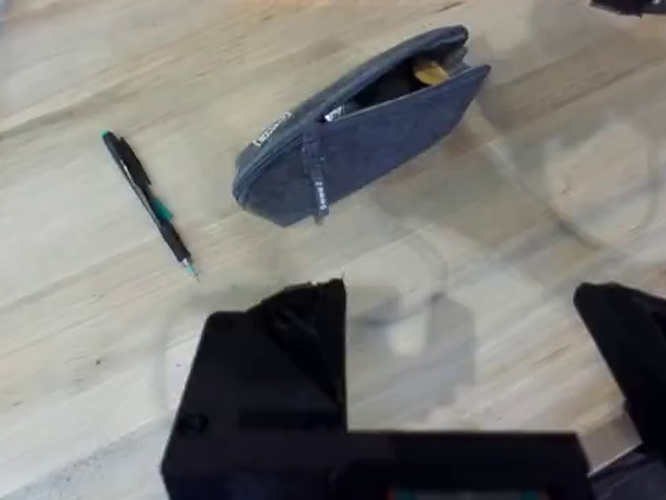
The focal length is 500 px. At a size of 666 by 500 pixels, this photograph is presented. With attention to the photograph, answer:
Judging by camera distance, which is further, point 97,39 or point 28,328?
point 97,39

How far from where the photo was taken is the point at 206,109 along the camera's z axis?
0.455m

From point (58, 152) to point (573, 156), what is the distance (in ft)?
1.539

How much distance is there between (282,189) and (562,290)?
276mm

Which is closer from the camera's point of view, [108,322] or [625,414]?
[108,322]

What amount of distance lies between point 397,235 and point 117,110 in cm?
27.0

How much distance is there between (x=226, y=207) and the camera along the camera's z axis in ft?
1.464

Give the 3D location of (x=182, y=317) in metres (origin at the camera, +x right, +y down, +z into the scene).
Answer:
(-0.127, 0.057, 0.431)

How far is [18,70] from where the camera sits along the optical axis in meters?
0.444

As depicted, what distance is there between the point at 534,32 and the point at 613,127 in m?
0.122

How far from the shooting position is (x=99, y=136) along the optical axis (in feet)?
1.454

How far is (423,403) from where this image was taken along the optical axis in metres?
0.441

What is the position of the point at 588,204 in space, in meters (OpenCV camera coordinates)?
(0.246, -0.043, 0.479)

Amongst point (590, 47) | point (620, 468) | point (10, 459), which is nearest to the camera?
point (10, 459)

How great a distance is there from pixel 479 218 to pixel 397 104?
0.485 ft

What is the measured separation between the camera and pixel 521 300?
1.512 ft

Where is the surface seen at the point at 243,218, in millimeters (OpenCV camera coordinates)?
(-78, -27, 446)

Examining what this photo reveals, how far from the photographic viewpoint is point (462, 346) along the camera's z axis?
45.0 cm

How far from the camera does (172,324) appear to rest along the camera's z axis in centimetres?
42.9

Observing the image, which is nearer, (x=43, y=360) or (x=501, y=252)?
(x=43, y=360)

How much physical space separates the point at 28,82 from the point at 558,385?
0.538 metres

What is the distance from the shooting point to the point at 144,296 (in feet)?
1.412

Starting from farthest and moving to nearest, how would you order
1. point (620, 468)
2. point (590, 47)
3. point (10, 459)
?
point (590, 47) → point (620, 468) → point (10, 459)
